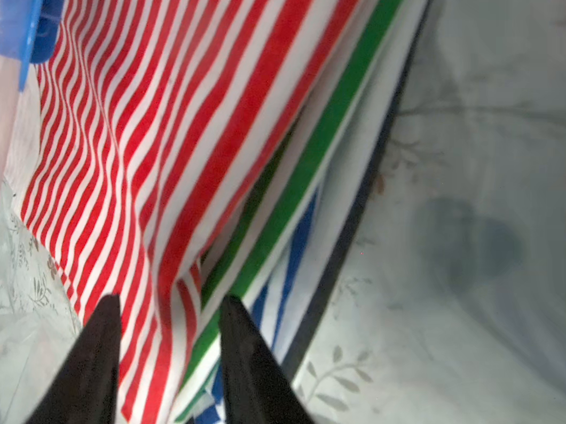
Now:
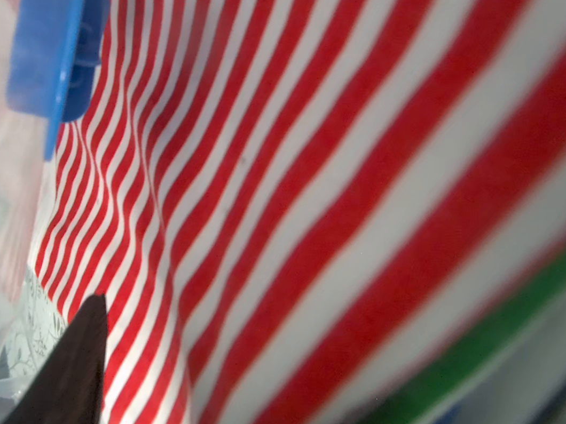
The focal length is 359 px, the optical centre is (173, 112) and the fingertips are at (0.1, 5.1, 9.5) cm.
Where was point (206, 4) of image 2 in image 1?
out of view
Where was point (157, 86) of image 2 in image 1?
[110, 43]
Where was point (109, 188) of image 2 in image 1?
[83, 131]
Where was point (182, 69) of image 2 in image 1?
[130, 27]
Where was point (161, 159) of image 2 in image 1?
[114, 96]
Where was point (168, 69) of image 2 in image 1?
[120, 29]
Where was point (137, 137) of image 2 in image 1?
[95, 84]
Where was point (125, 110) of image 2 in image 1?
[85, 64]
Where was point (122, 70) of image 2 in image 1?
[82, 34]
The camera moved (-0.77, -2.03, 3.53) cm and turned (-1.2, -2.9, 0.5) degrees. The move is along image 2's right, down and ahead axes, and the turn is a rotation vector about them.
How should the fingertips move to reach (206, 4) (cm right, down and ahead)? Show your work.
Same point in image 1: out of view, so can't triangulate
Depth ≈ 11.4 cm
Right of the camera ≈ 1.0 cm
Down from the camera ≈ -3.2 cm
Offset = (right, down, depth) − fingertips = (1.0, -3.2, 11.4) − (0.1, 5.1, 9.5) = (0.9, -8.3, 1.9) cm
Between the fingers? no
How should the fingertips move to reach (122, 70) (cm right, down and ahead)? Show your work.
Same point in image 1: (82, 34)
Lens distortion: small, but non-square pixels can throw off triangulation
Depth ≈ 14.8 cm
Right of the camera = (x − centre x) × depth ÷ focal length = (122 − 173) × 14.8 ÷ 359 = -2.1 cm
Down from the camera = (y − centre y) × depth ÷ focal length = (70 − 112) × 14.8 ÷ 359 = -1.7 cm
Offset = (right, down, depth) − fingertips = (-2.1, -1.7, 14.8) − (0.1, 5.1, 9.5) = (-2.2, -6.8, 5.3) cm
Between the fingers? no
